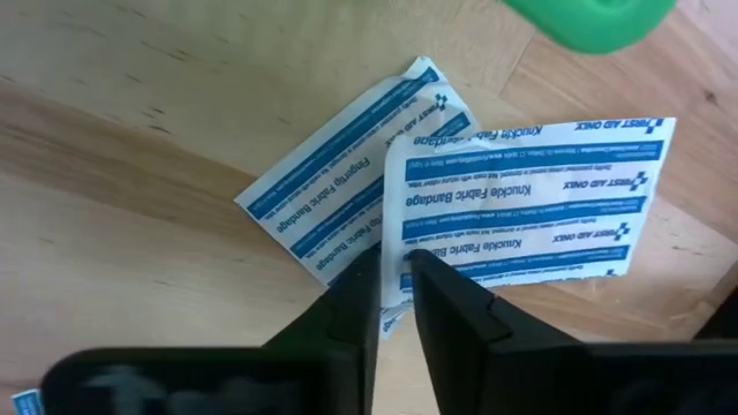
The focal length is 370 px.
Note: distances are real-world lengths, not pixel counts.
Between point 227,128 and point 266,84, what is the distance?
14 millimetres

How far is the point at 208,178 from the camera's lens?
9.0 cm

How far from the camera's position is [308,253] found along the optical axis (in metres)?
0.103

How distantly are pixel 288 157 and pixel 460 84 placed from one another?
0.048 meters

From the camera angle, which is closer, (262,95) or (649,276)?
(262,95)

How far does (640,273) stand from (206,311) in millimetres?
154

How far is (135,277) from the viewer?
0.094 meters

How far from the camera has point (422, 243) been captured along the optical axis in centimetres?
10.3

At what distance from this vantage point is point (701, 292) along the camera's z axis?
0.156 m

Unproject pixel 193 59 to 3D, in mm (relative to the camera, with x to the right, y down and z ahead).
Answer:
(-37, -32, 80)

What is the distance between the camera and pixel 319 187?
97 millimetres

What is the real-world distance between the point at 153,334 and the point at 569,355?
103 millimetres

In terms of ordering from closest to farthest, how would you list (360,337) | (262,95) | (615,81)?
(360,337) < (262,95) < (615,81)

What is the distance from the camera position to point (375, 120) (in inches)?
3.64

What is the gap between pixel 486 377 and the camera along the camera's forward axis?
6.0 cm

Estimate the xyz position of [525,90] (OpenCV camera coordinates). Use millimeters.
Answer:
(43, -32, 102)

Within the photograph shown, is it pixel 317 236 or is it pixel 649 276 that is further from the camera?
pixel 649 276

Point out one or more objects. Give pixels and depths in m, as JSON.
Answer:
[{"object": "white blue-printed paper bandage packet", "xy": [525, 202], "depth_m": 0.107}]
